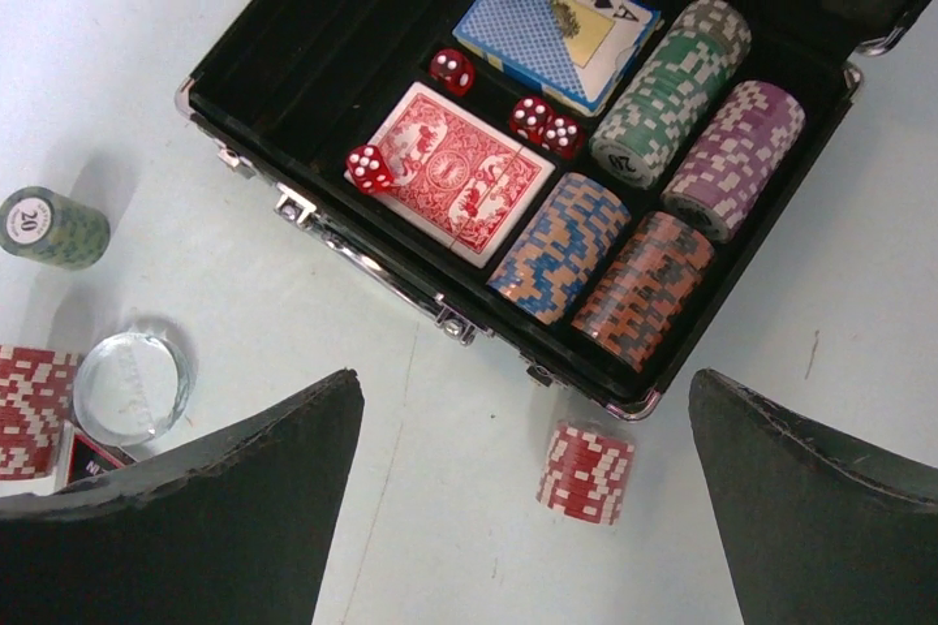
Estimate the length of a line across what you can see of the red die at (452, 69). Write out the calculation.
Real span ≈ 2.4 cm
Opposite edges: (435, 55), (471, 85)
Span in pixels = sqrt((471 - 435)^2 + (85 - 55)^2) = 47 px
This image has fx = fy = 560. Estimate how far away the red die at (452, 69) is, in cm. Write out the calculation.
Distance = focal length * real span / span in pixels = 560 * 2.4 / 47 = 28.6 cm
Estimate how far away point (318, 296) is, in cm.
31.5
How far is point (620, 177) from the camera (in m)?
0.291
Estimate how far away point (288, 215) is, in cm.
28.3
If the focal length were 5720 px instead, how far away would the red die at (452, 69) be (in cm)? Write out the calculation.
Distance = focal length * real span / span in pixels = 5720 * 2.4 / 47 = 292.1 cm
